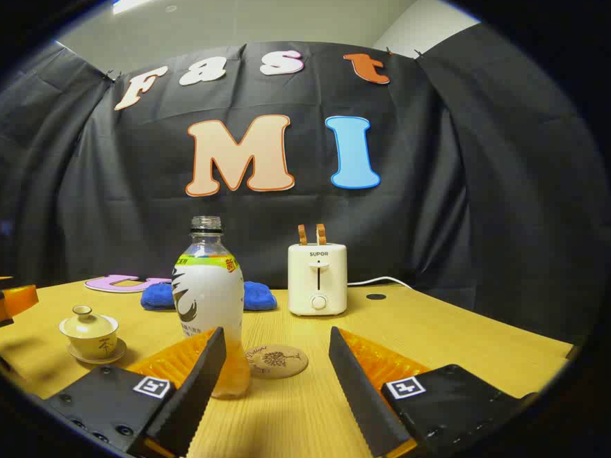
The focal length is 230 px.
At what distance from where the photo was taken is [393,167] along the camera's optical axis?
74.5 cm

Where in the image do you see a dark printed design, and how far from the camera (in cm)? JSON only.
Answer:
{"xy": [277, 361], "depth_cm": 26.1}

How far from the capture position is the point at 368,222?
0.742m

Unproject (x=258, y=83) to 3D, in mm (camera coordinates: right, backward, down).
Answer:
(-174, -739, -697)

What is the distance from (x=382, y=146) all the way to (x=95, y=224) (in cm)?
128.6

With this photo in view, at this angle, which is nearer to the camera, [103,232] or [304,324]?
[304,324]

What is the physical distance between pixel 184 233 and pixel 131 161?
1.580 ft

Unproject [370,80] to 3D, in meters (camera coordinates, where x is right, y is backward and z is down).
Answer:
(0.311, -0.762, -0.754)

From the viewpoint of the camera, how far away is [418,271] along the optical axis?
2.426 ft

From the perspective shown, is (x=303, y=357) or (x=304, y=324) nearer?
(x=303, y=357)

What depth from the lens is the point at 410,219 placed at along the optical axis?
0.744 m

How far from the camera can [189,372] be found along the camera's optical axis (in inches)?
2.95

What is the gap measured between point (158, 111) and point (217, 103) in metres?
0.312

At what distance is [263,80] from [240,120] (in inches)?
10.37

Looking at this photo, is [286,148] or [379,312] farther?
[286,148]

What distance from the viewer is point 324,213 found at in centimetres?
75.4

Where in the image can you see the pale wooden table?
(463,340)

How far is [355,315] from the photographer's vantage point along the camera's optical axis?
1.533 feet

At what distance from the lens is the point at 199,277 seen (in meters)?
0.154

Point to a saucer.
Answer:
(101, 359)
